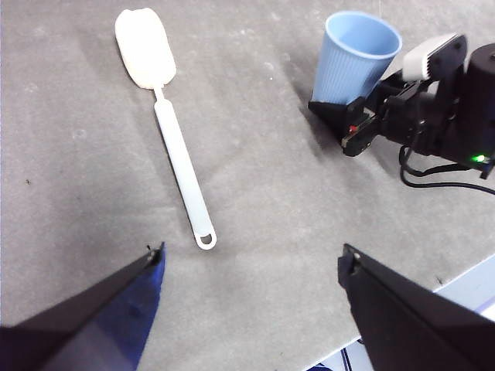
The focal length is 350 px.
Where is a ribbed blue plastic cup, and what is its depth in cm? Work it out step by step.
Location: (361, 44)
Opposite edges: (320, 53), (387, 65)
Span in pixels = sqrt((387 - 320)^2 + (65 - 53)^2) = 68 px
True span: about 6.9 cm
Distance from the camera = focal length * true span / span in pixels = 350 * 6.9 / 68 = 35.5 cm
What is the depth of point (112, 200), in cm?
33.2
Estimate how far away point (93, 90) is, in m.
0.386
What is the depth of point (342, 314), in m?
0.346
